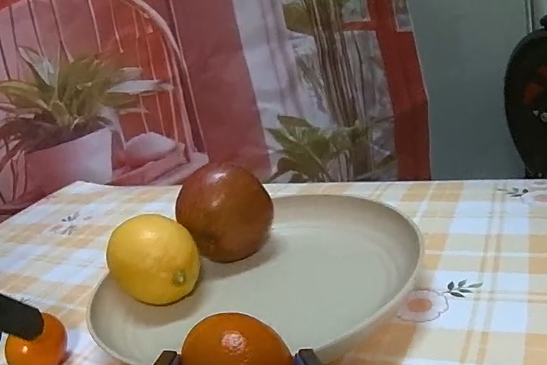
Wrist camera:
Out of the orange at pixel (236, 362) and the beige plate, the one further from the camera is the beige plate.
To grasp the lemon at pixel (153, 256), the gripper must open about 5.3 cm.
